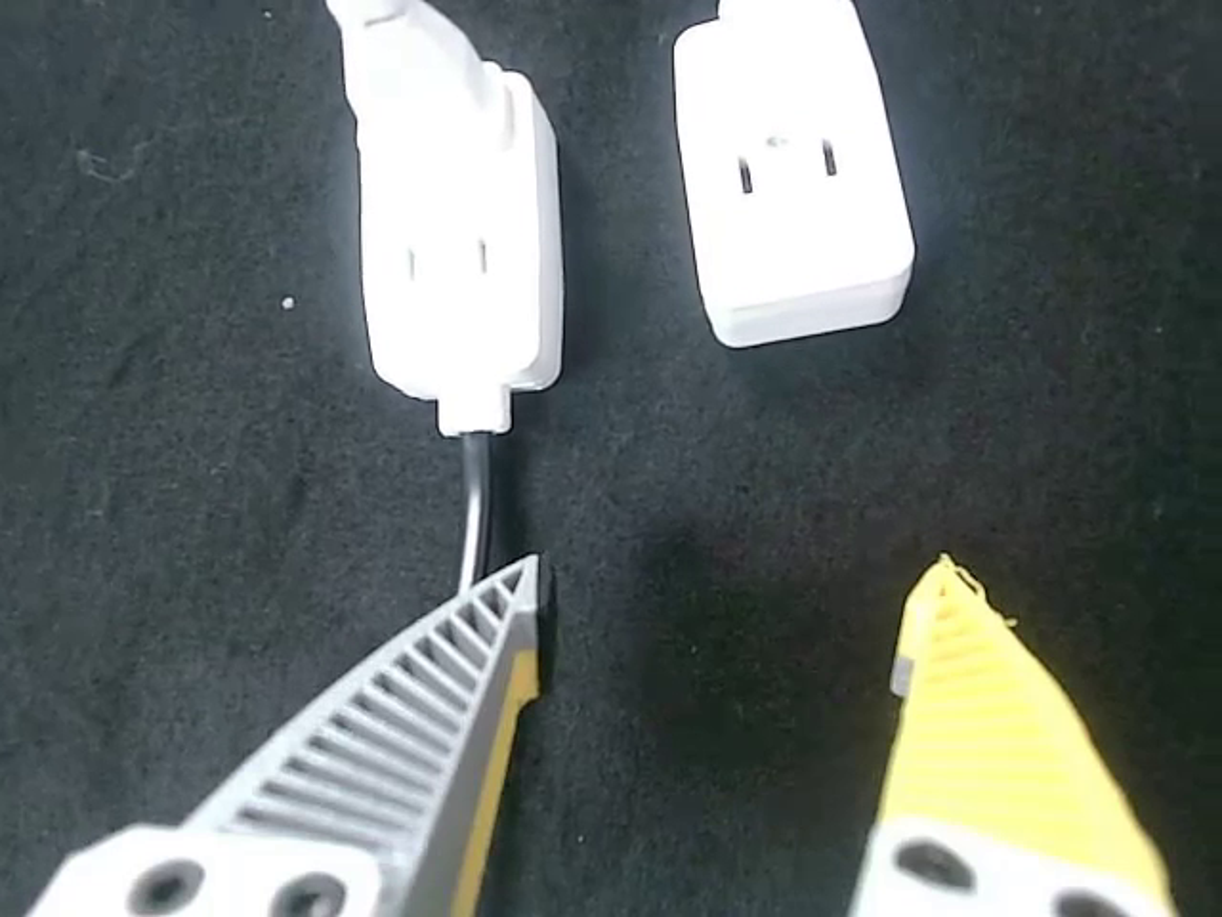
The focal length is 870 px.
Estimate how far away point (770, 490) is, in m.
0.140
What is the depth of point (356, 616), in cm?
15.0
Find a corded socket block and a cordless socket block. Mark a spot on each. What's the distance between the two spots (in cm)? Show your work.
Corded socket block: pixel (459, 247), depth ~ 13.4 cm
Cordless socket block: pixel (795, 172), depth ~ 12.5 cm
Offset across the image ~ 5.0 cm
Depth offset = 13.4 - 12.5 = 0.9 cm
Distance = sqrt(offset across the image**2 + depth offset**2) = sqrt(5.0**2 + 0.9**2) = 5.1 cm
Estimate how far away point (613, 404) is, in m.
0.147
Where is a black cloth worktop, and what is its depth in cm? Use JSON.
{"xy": [172, 438], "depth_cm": 16.1}
